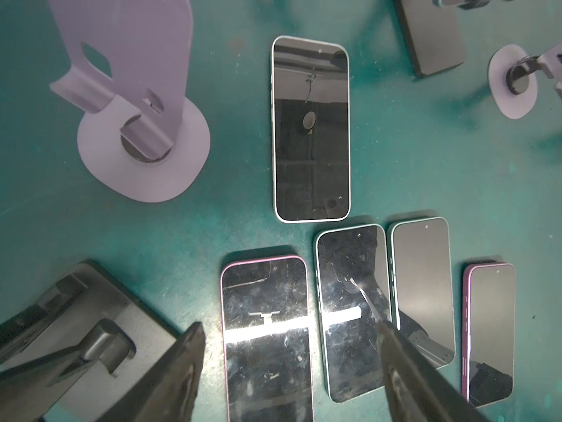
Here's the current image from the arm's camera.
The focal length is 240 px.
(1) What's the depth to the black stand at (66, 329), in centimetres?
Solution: 16.3 cm
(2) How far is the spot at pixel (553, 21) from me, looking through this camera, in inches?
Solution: 11.7 in
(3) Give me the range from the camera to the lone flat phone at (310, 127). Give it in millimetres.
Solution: 207 mm
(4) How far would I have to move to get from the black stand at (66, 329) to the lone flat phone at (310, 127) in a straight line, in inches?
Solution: 8.8 in
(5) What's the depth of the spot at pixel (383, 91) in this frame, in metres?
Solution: 0.232 m
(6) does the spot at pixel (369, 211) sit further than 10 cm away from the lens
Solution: yes
